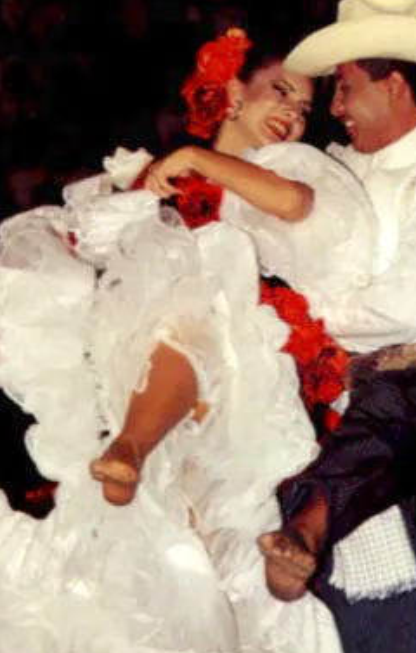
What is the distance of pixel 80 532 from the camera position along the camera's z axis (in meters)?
4.35

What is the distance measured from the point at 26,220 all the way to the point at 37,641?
35.5 inches

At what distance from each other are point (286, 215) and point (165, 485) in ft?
1.97

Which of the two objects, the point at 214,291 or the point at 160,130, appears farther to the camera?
the point at 160,130

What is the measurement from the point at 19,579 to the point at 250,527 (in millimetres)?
532

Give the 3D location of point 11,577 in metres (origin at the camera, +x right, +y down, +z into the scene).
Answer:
(-0.42, 0.54, 4.48)

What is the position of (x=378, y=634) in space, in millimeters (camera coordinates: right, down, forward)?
(357, 644, 4350)

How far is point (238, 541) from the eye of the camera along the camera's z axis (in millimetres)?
4309

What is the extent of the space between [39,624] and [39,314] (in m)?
0.69

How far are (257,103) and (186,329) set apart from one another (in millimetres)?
583

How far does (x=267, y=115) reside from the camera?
4.48m

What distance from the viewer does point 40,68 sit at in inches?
326

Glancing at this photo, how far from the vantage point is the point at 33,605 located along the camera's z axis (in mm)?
4479

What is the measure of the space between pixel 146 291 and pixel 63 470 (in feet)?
1.46

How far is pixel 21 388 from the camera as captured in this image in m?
4.34

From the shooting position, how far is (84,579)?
14.3ft

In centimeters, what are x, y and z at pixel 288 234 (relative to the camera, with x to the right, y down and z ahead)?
(17, -19, 434)

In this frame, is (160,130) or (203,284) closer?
(203,284)

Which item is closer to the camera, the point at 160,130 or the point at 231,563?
the point at 231,563

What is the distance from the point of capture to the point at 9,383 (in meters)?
4.36

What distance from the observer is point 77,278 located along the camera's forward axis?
4.34 meters
